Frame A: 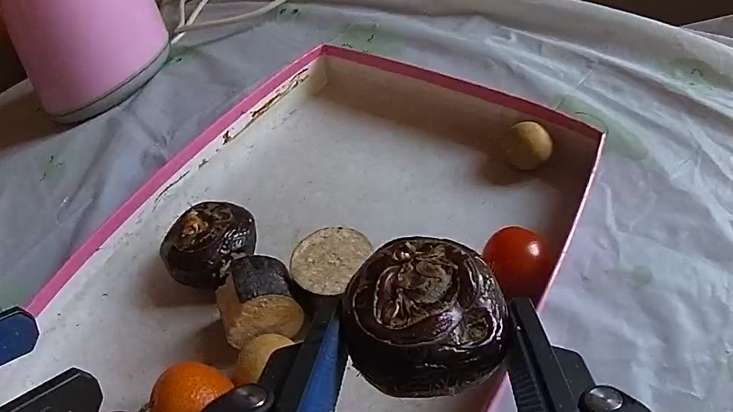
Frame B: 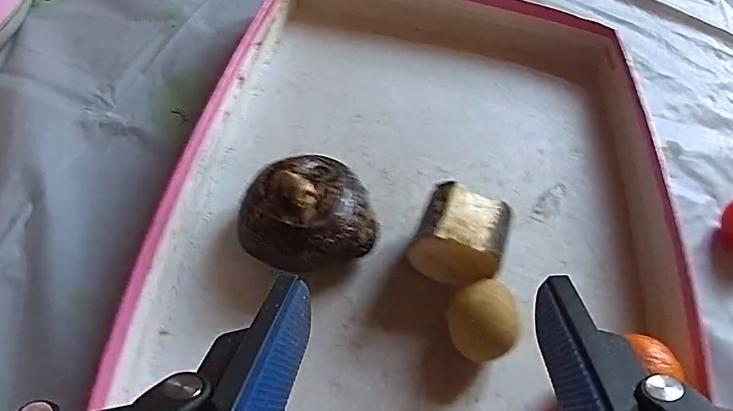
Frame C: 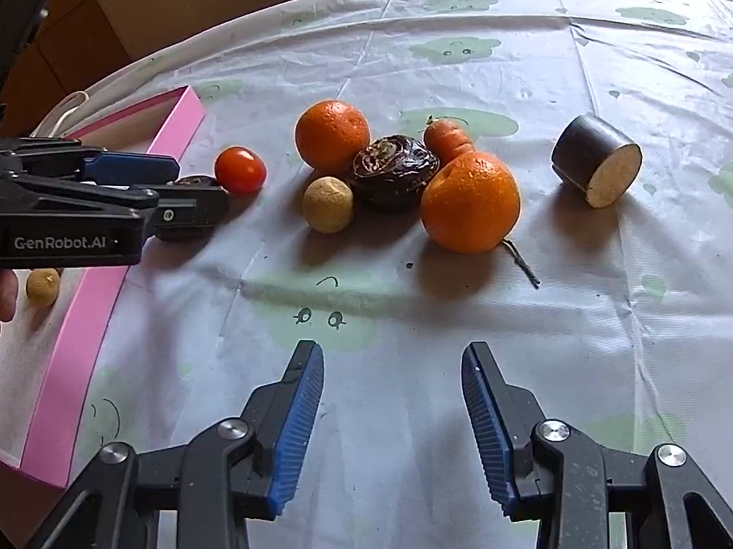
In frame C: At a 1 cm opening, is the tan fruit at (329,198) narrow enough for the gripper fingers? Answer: no
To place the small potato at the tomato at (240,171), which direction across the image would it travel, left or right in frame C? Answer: right
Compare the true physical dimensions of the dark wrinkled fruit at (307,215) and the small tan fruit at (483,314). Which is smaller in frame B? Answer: the small tan fruit
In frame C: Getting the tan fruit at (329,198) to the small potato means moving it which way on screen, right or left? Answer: left
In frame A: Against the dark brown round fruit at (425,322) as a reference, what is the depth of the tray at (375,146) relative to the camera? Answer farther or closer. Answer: farther
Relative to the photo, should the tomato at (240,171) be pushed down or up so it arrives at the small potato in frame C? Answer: down
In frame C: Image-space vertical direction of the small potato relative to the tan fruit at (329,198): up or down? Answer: down
